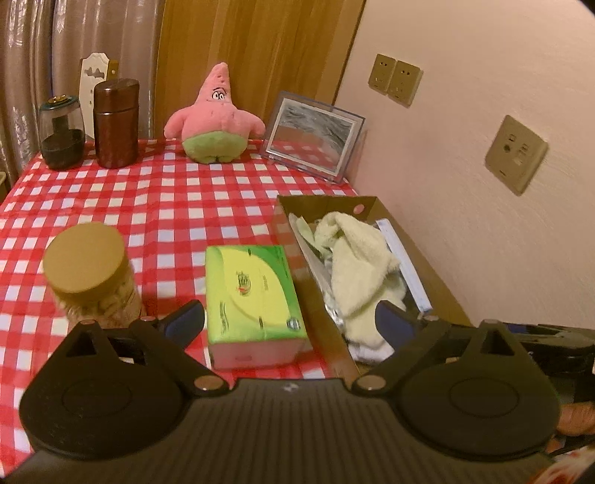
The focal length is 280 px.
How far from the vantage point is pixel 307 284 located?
1.145ft

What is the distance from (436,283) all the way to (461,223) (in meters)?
0.103

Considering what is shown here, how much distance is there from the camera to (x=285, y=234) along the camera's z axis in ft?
1.353

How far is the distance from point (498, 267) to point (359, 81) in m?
0.541

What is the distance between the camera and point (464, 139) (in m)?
0.359

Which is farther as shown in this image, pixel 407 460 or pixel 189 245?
pixel 189 245

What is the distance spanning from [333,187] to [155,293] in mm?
453

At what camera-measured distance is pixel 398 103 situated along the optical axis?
495mm

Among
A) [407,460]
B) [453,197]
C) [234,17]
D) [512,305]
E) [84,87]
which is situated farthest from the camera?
[84,87]

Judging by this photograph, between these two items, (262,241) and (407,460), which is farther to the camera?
(262,241)

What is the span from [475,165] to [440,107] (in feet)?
0.419

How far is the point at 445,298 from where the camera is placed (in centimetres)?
36.9

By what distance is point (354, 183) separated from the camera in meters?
0.670

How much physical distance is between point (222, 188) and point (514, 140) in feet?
1.691

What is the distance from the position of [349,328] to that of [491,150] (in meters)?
0.318

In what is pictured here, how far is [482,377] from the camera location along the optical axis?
5.2 cm

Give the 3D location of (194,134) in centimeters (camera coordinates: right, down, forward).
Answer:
(-20.3, -21.5, 53.9)

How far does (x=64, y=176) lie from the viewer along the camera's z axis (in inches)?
17.85

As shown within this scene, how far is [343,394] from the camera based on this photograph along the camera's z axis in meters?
0.056

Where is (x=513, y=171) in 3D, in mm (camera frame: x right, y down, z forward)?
(303, -88, 280)

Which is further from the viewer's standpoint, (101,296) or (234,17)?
(234,17)

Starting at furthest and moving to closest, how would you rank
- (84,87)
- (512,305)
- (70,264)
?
(84,87)
(512,305)
(70,264)

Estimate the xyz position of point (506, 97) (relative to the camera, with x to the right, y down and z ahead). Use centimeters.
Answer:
(30.8, -19.7, 26.8)
